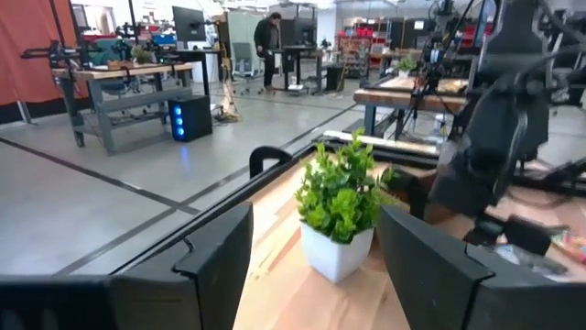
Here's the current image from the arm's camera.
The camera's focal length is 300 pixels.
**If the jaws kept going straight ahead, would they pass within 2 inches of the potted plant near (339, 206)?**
Nope.

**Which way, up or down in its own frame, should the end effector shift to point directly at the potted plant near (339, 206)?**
down

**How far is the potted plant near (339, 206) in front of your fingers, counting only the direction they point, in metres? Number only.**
0.179

